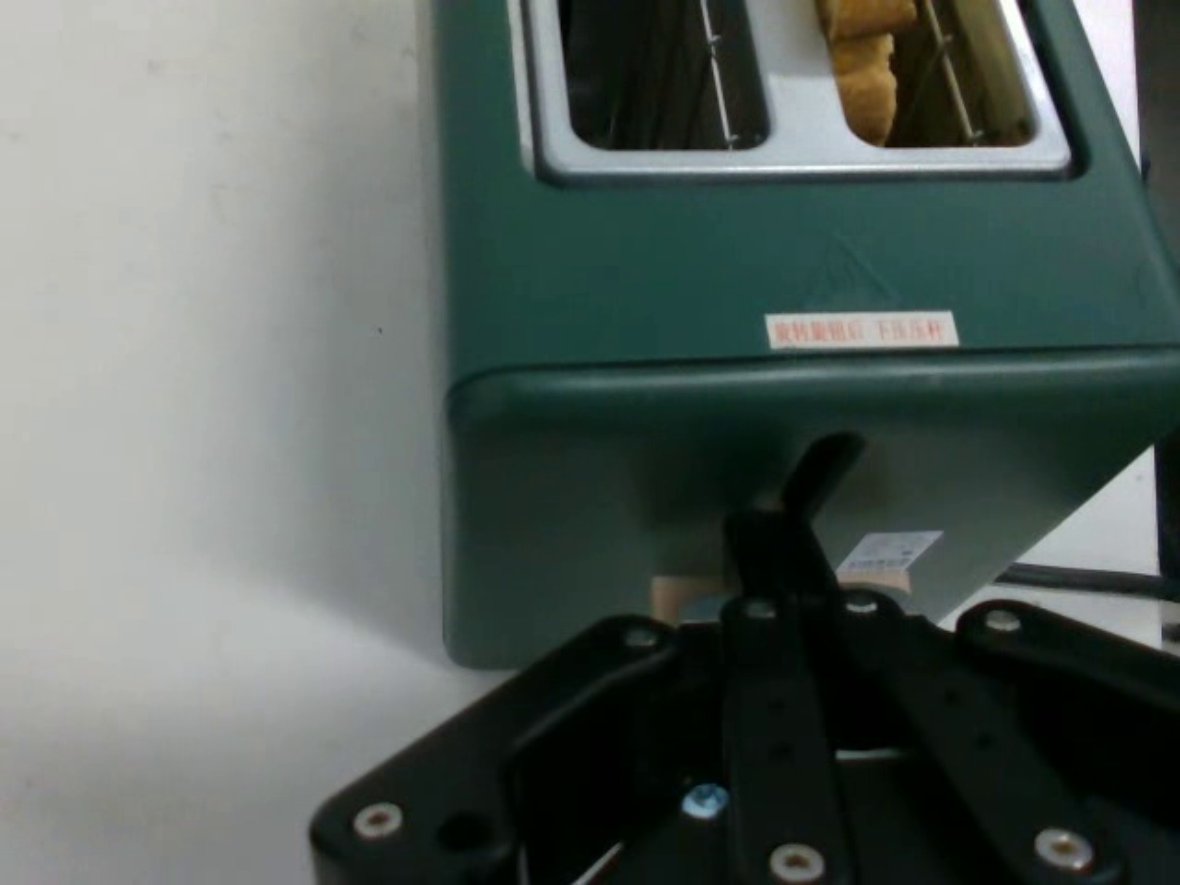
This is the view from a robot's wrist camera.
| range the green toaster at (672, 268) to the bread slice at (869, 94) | 2.4 in |
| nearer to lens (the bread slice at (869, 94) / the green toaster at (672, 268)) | the green toaster |
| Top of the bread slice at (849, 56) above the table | 6.3 in |
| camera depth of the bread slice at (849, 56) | 8.0 in |
